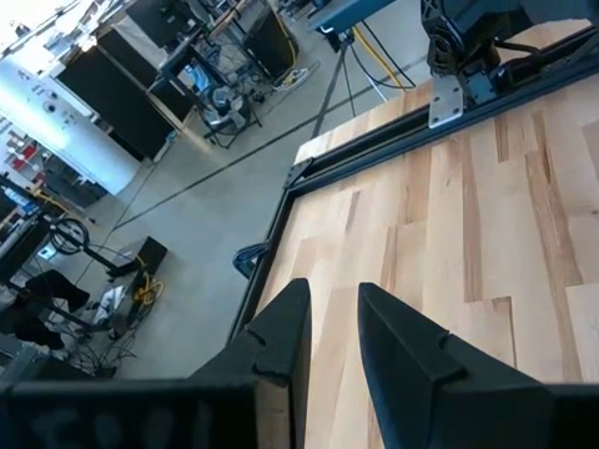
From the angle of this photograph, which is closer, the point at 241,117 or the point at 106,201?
the point at 241,117

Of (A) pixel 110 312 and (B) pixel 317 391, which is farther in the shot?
(A) pixel 110 312

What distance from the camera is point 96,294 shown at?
11.751 feet

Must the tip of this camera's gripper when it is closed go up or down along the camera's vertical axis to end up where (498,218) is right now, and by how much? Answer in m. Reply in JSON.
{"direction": "up", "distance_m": 0.026}

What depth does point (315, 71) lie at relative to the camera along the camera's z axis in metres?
4.210

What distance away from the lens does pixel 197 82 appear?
4336 mm

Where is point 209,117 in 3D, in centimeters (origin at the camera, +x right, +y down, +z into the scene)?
(-99.0, -116.9, 443.8)

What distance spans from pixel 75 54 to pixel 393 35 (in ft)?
12.793

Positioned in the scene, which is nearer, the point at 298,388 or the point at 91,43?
the point at 298,388

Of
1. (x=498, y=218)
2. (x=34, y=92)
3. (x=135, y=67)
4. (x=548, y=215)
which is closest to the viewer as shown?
(x=548, y=215)

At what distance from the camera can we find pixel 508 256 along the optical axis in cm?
39.4

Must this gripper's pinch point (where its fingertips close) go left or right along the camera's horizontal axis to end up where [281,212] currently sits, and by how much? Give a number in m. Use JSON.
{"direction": "left", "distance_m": 0.042}

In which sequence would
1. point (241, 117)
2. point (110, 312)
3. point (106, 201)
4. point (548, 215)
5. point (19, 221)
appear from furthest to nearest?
point (106, 201)
point (241, 117)
point (110, 312)
point (19, 221)
point (548, 215)

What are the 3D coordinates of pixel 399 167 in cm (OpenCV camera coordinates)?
(15.1, -8.5, 60.6)

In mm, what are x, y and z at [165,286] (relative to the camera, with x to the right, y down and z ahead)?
(-1062, 491, 3194)

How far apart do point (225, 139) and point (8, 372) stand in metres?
3.107

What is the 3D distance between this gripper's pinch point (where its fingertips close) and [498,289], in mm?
325

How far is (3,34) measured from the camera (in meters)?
4.619

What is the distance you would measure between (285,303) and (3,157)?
5950 mm

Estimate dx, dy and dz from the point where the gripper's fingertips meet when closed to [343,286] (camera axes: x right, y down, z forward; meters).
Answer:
(0.047, 0.060, 0.414)

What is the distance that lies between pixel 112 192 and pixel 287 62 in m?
3.079

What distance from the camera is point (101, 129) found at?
542.8 centimetres

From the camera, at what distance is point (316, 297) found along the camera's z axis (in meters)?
0.544

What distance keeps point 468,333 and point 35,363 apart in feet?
8.788

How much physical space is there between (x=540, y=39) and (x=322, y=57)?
4.001 metres

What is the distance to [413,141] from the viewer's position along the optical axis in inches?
23.96

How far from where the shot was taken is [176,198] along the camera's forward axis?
175.63 inches
